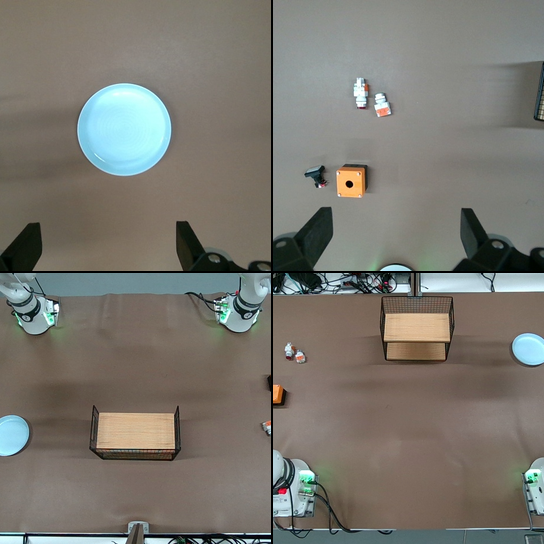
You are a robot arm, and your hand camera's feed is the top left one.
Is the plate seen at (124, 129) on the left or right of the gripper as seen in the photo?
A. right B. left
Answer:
A
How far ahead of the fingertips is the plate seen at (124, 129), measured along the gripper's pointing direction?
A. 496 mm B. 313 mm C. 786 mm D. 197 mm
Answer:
B
